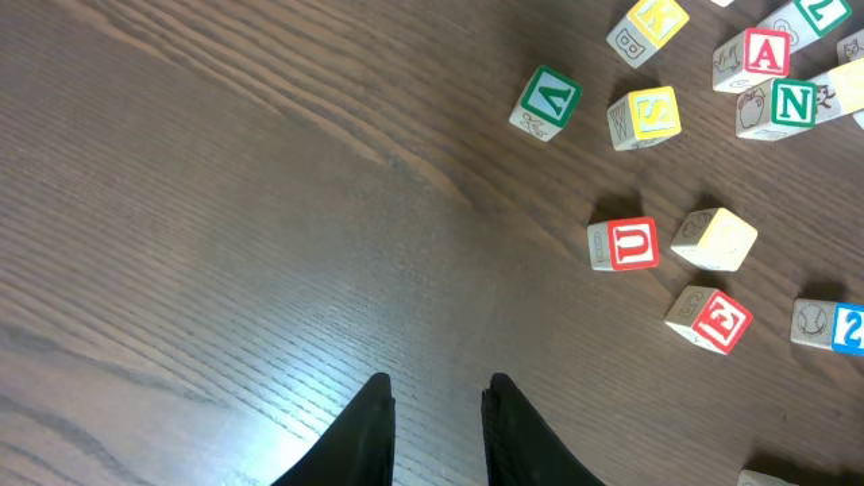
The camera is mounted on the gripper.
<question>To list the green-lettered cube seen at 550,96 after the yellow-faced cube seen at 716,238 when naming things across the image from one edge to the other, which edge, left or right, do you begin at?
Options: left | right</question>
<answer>right</answer>
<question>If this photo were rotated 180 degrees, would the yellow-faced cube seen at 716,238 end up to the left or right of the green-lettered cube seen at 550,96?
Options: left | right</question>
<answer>left</answer>
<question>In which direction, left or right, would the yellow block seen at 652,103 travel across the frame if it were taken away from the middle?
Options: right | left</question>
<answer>right</answer>
